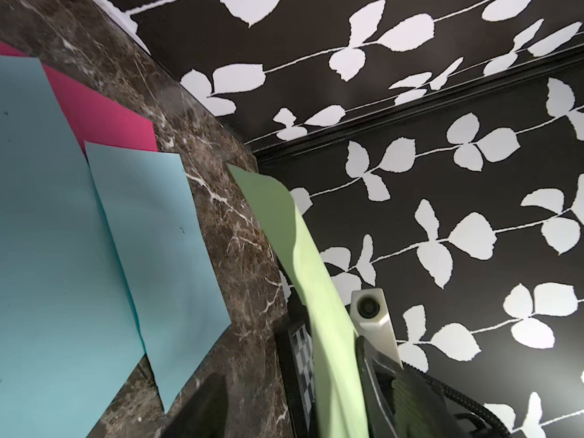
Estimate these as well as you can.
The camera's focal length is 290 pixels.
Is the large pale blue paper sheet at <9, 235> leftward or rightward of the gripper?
left
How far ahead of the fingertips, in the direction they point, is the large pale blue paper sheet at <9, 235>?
~7.9 cm
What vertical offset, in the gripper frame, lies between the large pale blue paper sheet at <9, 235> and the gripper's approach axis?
0.6 cm up
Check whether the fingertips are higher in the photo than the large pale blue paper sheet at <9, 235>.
no
